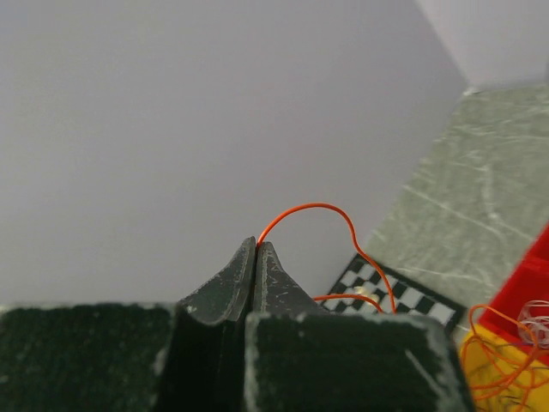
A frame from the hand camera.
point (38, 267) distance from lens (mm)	590
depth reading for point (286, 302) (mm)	81
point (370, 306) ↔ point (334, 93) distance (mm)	493
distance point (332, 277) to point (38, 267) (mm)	639
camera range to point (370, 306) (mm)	735
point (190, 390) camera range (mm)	44
